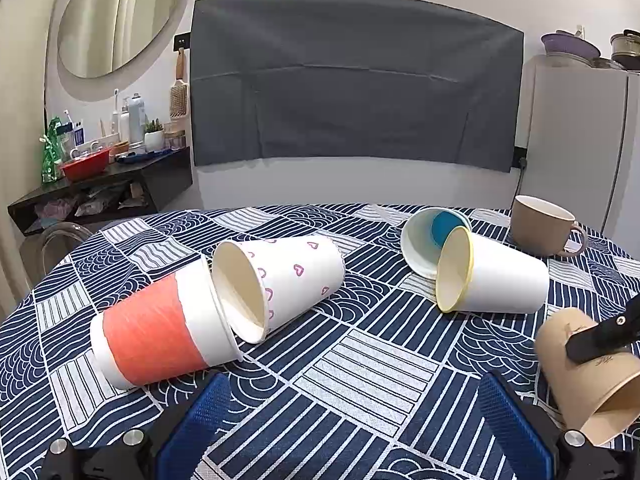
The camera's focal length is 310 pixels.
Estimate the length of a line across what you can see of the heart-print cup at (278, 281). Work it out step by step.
Actual size: about 6.2 cm
Edge pixels: (276, 239), (281, 325)
Apparent size = sqrt((281 - 276)^2 + (325 - 239)^2) = 86 px
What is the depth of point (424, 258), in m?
0.33
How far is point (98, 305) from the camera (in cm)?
23.8
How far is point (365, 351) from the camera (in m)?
0.22
